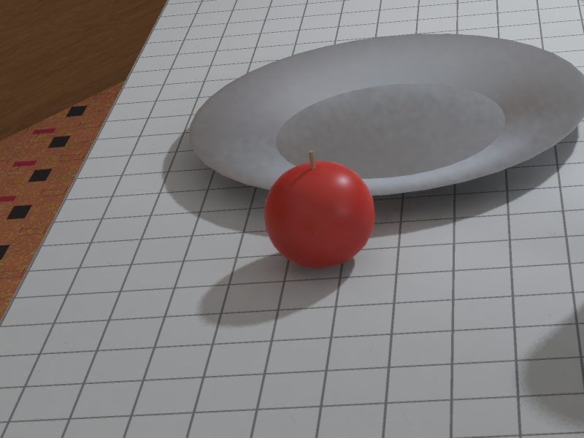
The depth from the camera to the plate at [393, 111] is 1.02 meters.
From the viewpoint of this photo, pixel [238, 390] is 0.75 meters away.
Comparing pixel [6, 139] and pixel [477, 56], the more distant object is pixel [6, 139].
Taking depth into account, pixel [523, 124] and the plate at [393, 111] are 0.10 meters apart.
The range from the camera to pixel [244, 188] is 0.96 meters.
